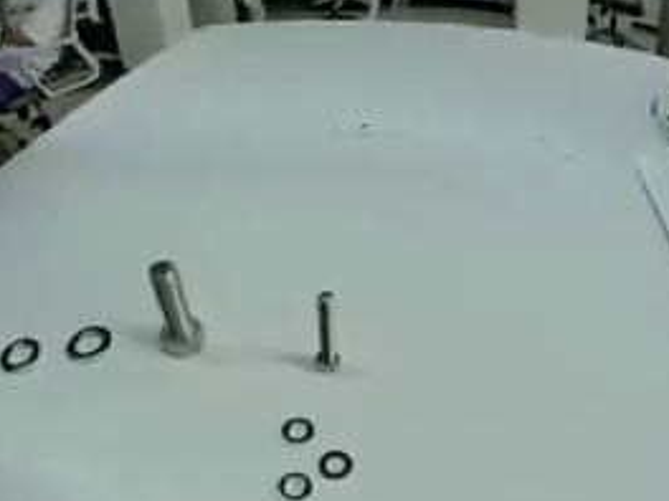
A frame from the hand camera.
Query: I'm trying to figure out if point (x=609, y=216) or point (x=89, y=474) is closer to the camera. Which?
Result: I'd say point (x=89, y=474).
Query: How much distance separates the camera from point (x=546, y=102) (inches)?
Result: Roughly 28.1 inches.
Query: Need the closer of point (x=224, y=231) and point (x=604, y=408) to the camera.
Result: Point (x=604, y=408) is in front.
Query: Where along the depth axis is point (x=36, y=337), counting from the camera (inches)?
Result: It's about 14.7 inches away.
